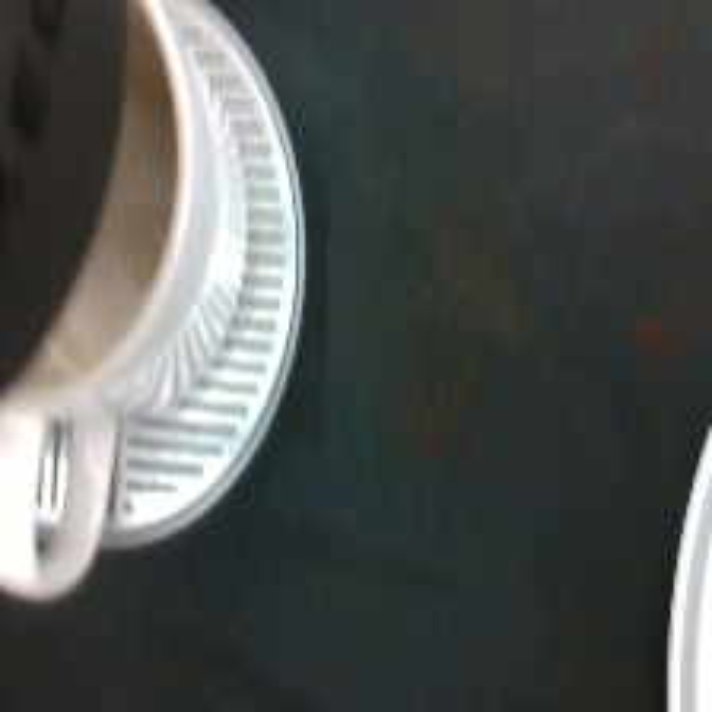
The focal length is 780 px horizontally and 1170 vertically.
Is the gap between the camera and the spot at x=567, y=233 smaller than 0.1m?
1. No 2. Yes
1.
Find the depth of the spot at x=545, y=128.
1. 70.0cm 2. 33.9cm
2.
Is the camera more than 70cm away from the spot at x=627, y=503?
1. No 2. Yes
1.
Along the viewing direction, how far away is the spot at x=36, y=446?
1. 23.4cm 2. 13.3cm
1.
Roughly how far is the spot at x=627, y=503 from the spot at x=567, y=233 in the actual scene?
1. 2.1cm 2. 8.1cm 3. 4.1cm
2.
